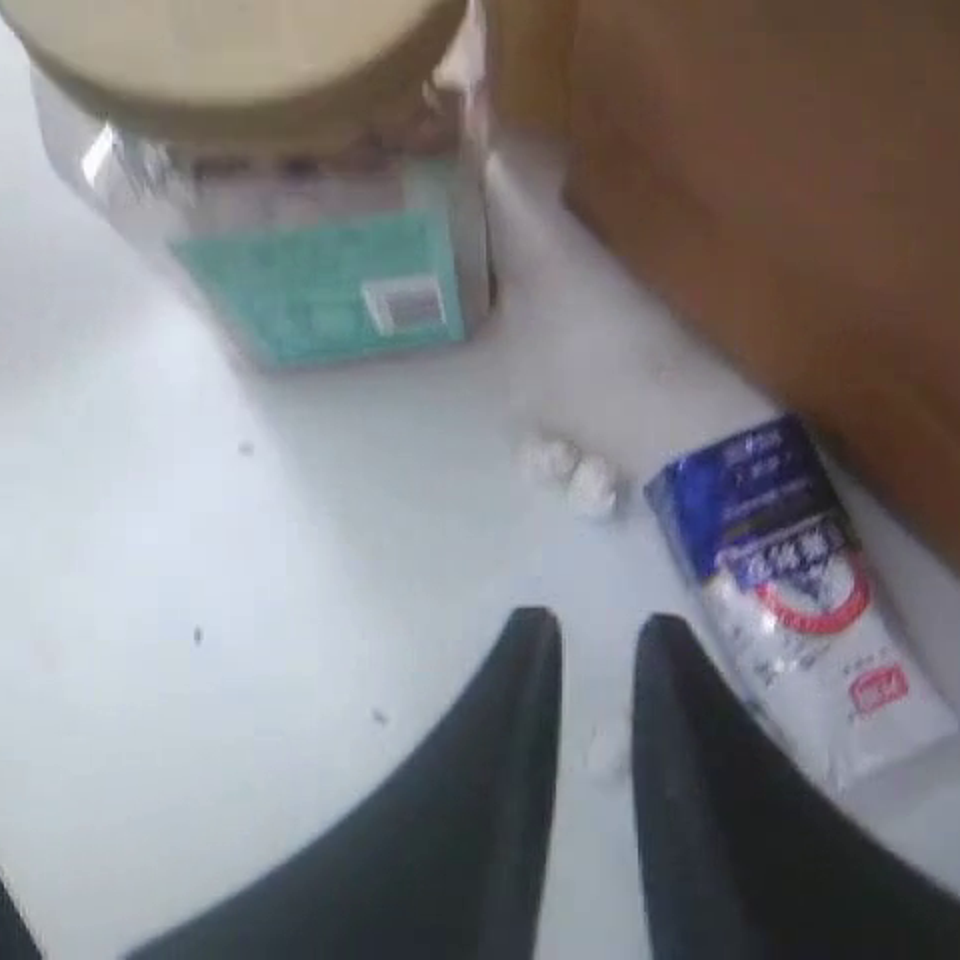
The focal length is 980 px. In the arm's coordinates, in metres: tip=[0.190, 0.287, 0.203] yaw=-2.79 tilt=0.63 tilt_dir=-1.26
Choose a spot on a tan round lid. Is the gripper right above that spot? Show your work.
Tan round lid: pixel (257, 71)
Where the gripper would land: (569, 705)
Error right in the picture ≈ -0.062 m
Error up in the picture ≈ 0.108 m
Picture right, in the arm's axes = (cos(yaw), sin(yaw)) = (cos(-2.79), sin(-2.79)) = (-0.939, -0.344)
Picture up, in the arm's axes = (-sin(yaw), cos(yaw)) = (0.344, -0.939)
Move = error right · picture right + error up · picture up = -0.062 · (-0.939, -0.344) + 0.108 · (0.344, -0.939) = (0.095, -0.080) m
Target = tip + move = (0.190, 0.287) + (0.095, -0.080) = (0.285, 0.207) m
Distance to move = √(0.095² + (-0.080)²) = 0.124 m
Lined up (within 0.02 m)? 0.124 ≥ 0.02, so no
